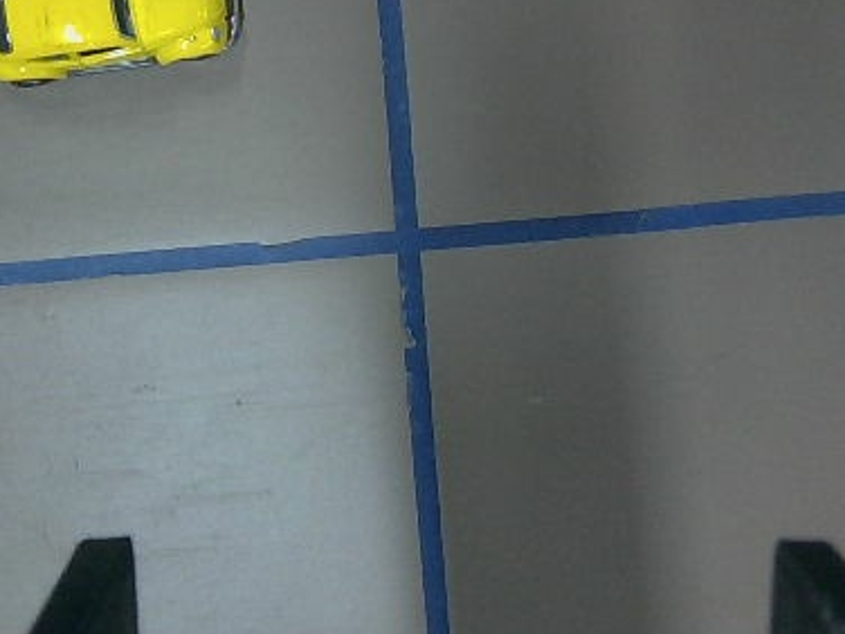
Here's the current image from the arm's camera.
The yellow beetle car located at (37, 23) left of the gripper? Yes.
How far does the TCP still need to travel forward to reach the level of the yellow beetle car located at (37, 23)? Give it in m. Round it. 0.27 m.
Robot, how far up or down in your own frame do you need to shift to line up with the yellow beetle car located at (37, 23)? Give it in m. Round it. Up by 0.09 m.
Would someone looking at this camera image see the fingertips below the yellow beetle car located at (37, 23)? Yes.
